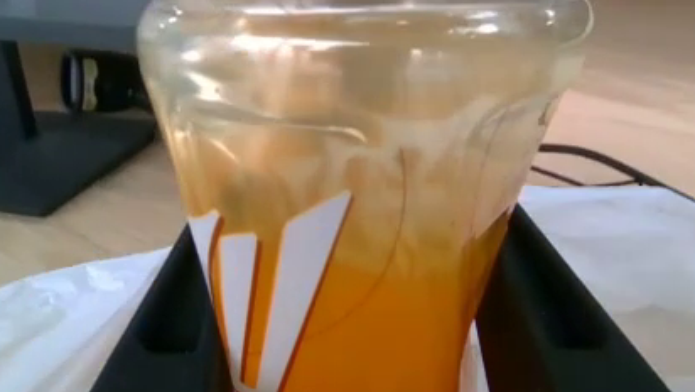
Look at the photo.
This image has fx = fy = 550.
- What distance is pixel (142, 164) from the camera at?
A) 0.728 m
B) 0.423 m
- B
- Does the camera see pixel (81, 217) at a greater distance than pixel (129, 178)?
A) Yes
B) No
- B
- Pixel (46, 125): how much farther than pixel (26, 250)?
A) 0.284 m
B) 0.152 m
- B
- Estimate the distance from the camera to pixel (48, 163).
A) 0.388 m
B) 0.223 m
- A
